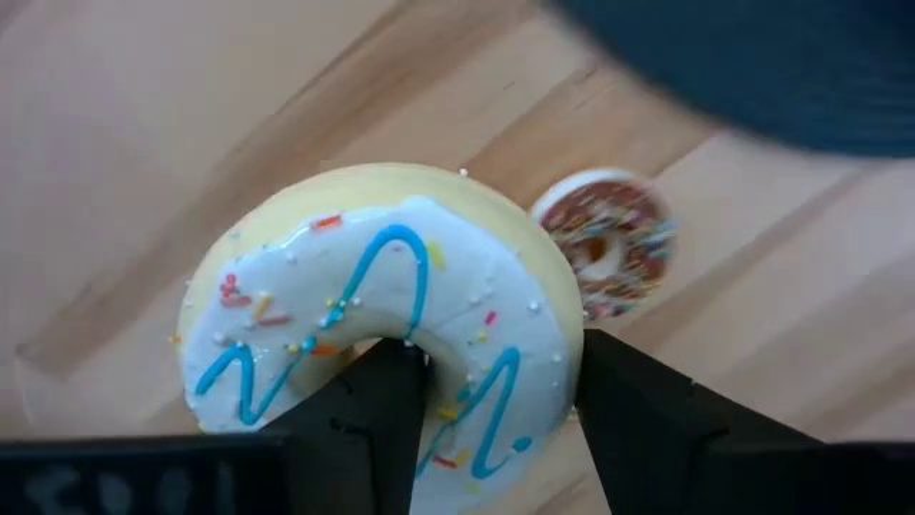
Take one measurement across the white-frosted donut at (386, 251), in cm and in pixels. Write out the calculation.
Physical size ≈ 7.1 cm
Edges: (207, 254), (572, 397)
Size in the image = √((572 - 207)² + (397 - 254)²) = 392 px
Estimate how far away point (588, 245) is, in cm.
14.2
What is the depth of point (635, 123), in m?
0.14
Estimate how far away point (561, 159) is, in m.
0.14
